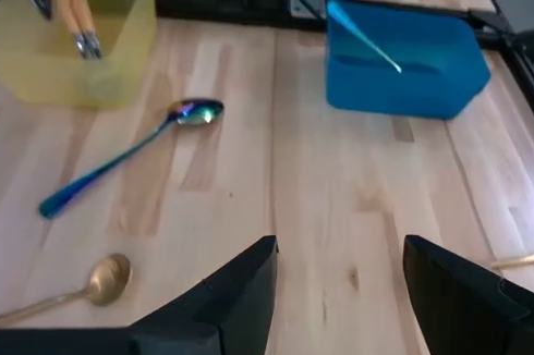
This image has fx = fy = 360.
If you rotated this photo by 180 degrees, would the gold spoon near 110,276 be the higher of the two, compared with the teal-handled spoon near 194,110?
=> yes
If you tore the picture into two strips with a vertical tear separating the teal-handled spoon near 194,110 from the gold spoon near 110,276, which strip would the teal-handled spoon near 194,110 be on, the left or right strip?
=> right
If a text caption were centered exactly between the gold spoon near 110,276 and the teal-handled spoon near 194,110, on which side of the caption would the teal-handled spoon near 194,110 be: left or right?
=> right
Compared with the gold spoon near 110,276, does the teal-handled spoon near 194,110 have more room between it and the photo's bottom edge?
=> yes
